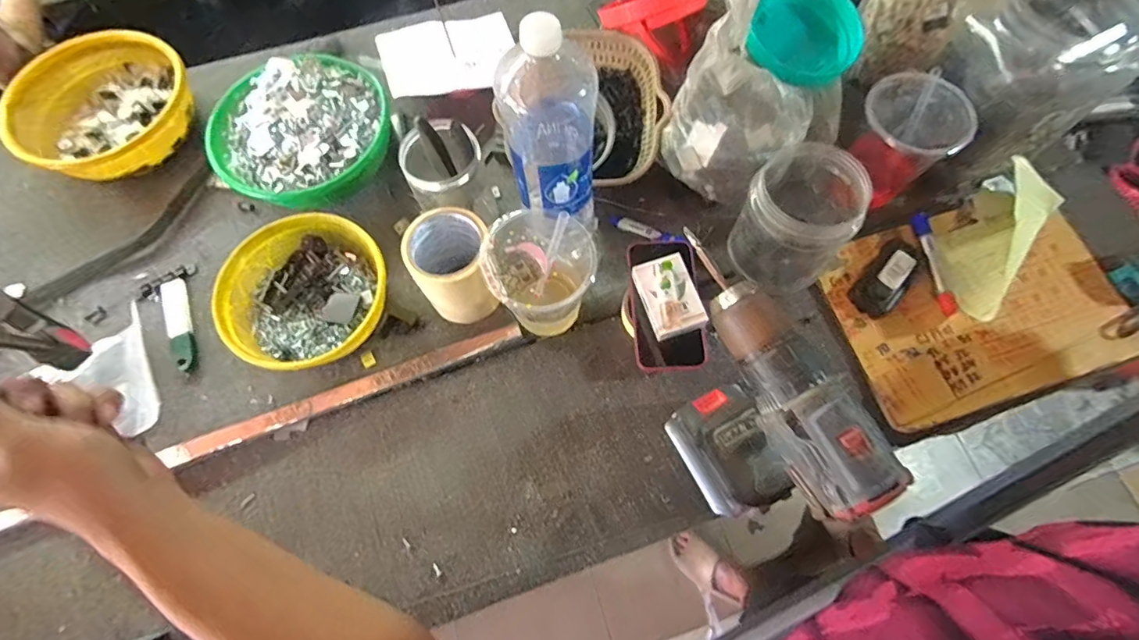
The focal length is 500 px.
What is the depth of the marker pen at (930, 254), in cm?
62.7
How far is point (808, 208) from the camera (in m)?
0.530
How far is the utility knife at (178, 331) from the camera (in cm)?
63.0
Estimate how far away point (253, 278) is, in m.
0.578
